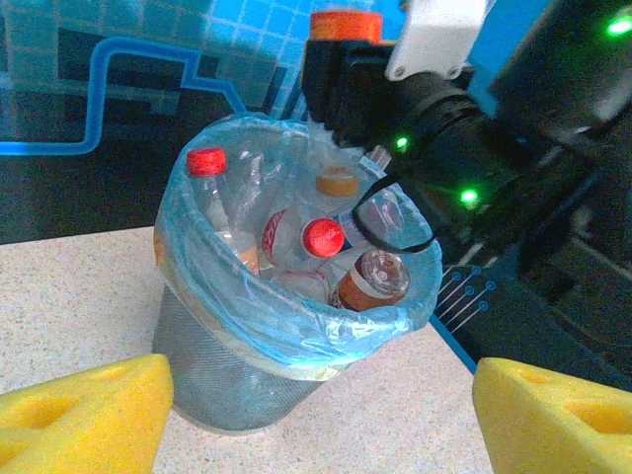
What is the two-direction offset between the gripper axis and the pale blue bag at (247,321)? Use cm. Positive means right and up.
[-5.4, -11.1]
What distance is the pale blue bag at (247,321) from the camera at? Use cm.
28.2
